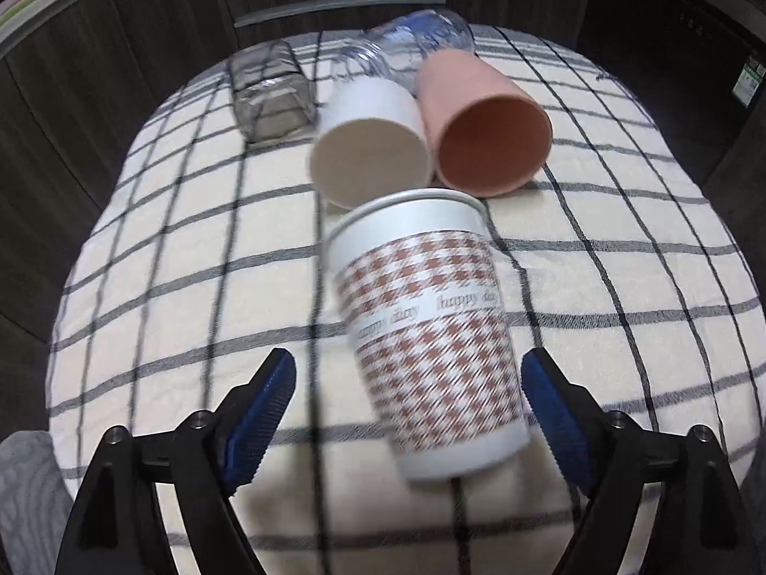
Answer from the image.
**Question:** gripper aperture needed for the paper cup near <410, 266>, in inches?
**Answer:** I'd put it at 2.1 inches.

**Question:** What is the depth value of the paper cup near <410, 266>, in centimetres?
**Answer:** Somewhere near 10.4 centimetres.

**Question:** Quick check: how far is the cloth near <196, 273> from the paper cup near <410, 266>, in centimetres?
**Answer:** My estimate is 15.3 centimetres.

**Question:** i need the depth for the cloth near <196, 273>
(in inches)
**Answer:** Close to 7.0 inches.

